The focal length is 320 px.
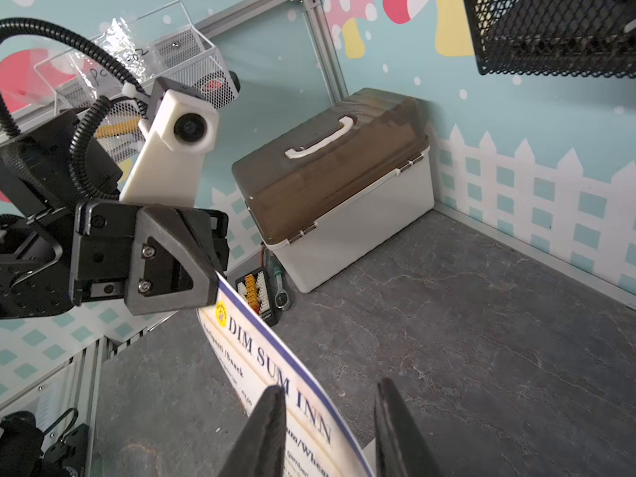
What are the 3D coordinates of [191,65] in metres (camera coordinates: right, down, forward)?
(-0.188, -0.241, 0.479)

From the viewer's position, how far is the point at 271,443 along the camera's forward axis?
0.251ft

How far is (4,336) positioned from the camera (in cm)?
65.9

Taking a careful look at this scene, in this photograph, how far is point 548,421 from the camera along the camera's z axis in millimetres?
344

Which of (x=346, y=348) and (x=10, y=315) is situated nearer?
(x=10, y=315)

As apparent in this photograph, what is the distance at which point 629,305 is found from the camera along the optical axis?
0.399 metres

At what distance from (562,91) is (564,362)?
29.4cm

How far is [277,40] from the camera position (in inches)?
26.22

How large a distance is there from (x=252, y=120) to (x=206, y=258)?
0.584m

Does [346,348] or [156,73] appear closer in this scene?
[346,348]

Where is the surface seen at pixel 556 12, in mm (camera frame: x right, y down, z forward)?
(137, -121, 177)

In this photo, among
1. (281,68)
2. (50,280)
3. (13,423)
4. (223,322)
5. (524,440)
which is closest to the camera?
(223,322)

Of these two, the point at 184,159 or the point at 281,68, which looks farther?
the point at 281,68

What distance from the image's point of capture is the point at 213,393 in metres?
0.529

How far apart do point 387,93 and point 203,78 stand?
1.009 feet

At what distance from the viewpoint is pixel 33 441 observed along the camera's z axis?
0.452 m

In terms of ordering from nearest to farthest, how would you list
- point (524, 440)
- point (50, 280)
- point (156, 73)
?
point (50, 280), point (524, 440), point (156, 73)

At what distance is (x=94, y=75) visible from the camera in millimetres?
513

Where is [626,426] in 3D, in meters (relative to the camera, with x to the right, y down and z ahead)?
(0.305, 0.172, 0.317)

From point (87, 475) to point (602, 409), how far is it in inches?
27.01

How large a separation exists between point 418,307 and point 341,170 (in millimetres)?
235

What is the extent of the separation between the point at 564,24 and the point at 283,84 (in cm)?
60.8

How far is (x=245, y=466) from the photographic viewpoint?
68 millimetres
